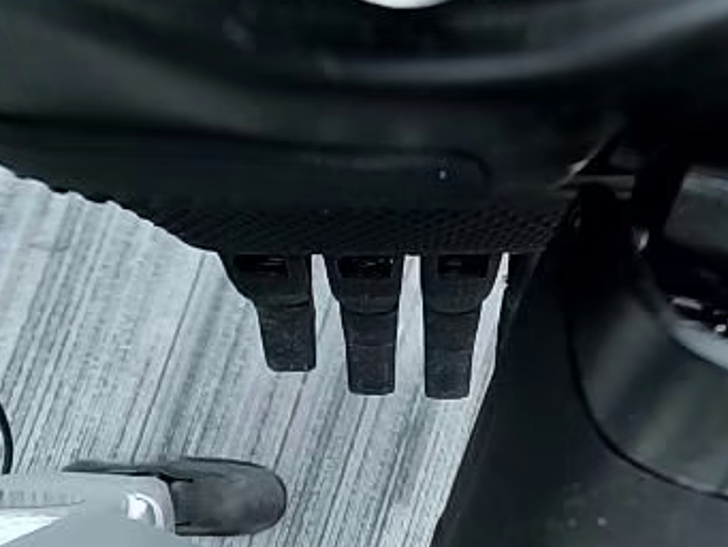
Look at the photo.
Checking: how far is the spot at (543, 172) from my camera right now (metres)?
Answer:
0.062 m.
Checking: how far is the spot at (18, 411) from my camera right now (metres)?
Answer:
0.523 m.
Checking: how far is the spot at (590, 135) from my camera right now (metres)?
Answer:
0.058 m.
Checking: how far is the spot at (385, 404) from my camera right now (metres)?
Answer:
0.591 m.
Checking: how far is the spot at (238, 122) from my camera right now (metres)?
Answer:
0.063 m.
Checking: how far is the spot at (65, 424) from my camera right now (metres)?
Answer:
0.528 m.
